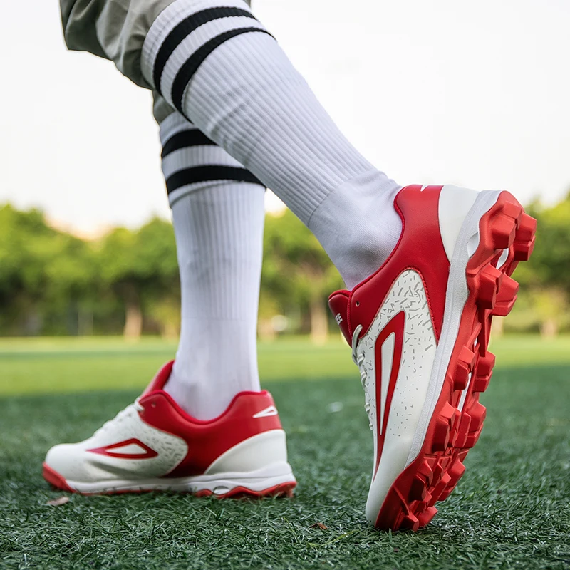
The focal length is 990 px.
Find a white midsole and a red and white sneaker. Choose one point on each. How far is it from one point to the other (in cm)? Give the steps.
White midsole: at (452, 312), depth ≈ 73.6 cm
Red and white sneaker: at (432, 342), depth ≈ 74.2 cm
Difference in the image plane ≈ 2.7 cm
Depth difference = 74.2 - 73.6 = 0.6 cm
Straight-line distance = √(difference in the image plane² + depth difference²) = √(2.7² + 0.6²) = 2.8 cm
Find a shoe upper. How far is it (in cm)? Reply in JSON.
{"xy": [403, 325], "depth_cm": 75.4}
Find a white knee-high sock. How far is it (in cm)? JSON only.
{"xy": [214, 268], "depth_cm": 98.8}
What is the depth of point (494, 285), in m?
0.72
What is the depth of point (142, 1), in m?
0.75
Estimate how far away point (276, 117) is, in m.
0.74
